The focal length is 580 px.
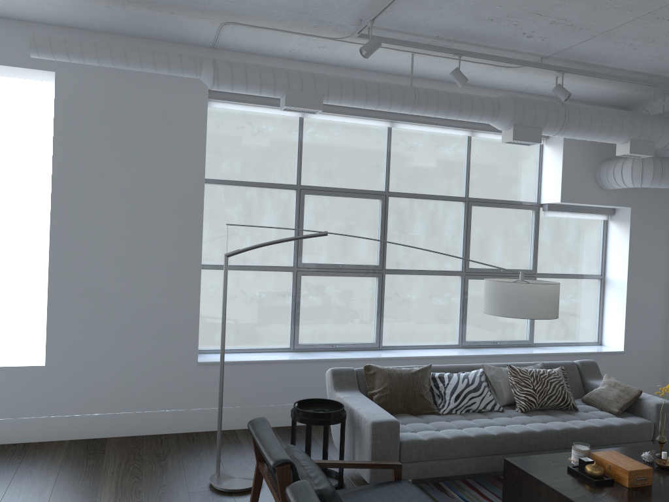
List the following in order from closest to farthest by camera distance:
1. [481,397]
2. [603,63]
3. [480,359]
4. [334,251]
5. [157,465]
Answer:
[157,465], [481,397], [603,63], [480,359], [334,251]

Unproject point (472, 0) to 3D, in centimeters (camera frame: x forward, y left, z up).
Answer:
(370, -88, 160)

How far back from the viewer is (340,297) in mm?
21462

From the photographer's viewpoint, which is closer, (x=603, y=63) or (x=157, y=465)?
(x=157, y=465)

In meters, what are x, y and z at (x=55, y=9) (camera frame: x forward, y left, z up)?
(4.14, 1.99, 1.72)

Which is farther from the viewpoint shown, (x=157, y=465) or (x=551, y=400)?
(x=551, y=400)

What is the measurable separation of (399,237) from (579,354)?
1672 cm

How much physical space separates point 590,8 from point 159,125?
3282mm

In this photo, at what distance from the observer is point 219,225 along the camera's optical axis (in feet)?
61.2

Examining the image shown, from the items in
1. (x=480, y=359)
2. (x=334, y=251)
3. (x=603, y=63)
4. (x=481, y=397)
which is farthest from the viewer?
(x=334, y=251)

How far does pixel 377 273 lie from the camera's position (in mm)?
5734

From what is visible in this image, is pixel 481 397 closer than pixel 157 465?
No

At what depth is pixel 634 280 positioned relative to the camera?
250 inches

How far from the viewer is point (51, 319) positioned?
452 cm

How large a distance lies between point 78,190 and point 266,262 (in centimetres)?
1510

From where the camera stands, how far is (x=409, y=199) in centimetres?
2374

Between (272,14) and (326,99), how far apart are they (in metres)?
0.75

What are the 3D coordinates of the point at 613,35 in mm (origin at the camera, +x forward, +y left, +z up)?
(4186, -2013, 1555)

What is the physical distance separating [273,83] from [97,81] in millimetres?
1443

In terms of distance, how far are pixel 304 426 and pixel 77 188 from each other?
276 cm

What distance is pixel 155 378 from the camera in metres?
4.78

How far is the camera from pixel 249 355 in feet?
17.1

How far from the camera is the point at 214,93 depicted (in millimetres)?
5086
